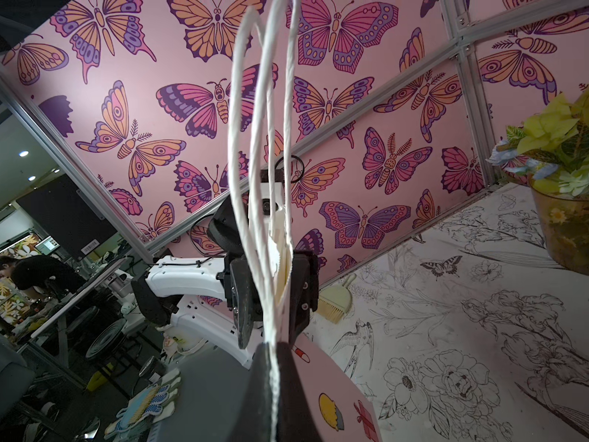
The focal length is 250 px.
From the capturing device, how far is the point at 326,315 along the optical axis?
710 millimetres

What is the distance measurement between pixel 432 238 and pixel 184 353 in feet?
2.93

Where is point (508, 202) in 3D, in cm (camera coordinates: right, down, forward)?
(55.5, -4.5, 70.4)

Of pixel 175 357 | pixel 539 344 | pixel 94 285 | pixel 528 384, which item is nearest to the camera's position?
pixel 528 384

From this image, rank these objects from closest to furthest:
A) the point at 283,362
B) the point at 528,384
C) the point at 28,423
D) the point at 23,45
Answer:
1. the point at 283,362
2. the point at 528,384
3. the point at 23,45
4. the point at 28,423

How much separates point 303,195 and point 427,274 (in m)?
0.38

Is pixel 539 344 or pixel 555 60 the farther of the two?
pixel 555 60

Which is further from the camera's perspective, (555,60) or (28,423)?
(28,423)

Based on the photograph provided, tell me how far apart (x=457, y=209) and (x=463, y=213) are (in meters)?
0.06

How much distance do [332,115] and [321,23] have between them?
0.20 meters

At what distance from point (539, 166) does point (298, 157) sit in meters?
0.48

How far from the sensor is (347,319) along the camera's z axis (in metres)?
0.67

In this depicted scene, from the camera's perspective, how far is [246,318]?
9.30 inches

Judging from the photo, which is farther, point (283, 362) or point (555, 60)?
point (555, 60)

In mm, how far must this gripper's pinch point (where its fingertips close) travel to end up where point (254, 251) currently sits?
44

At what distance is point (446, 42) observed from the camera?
0.67 meters

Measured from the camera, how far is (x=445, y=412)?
17.30 inches

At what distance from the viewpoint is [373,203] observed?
0.81 meters

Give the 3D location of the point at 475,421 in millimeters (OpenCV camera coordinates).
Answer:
(275, 288, 415)

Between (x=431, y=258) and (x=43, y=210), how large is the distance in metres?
1.10

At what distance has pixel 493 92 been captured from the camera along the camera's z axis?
68.5cm

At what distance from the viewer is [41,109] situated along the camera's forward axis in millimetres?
565

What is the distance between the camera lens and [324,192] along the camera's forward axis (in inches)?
30.20

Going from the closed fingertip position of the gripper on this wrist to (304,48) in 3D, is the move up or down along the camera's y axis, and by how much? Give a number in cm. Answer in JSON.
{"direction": "up", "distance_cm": 45.6}

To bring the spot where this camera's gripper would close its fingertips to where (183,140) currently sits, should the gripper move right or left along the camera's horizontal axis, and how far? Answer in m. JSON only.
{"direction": "left", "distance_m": 0.299}

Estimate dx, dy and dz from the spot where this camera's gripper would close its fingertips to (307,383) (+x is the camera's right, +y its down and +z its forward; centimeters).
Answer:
(1.8, 6.7, 9.7)

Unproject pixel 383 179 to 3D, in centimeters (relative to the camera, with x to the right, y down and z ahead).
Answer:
(26.4, -11.9, 78.2)
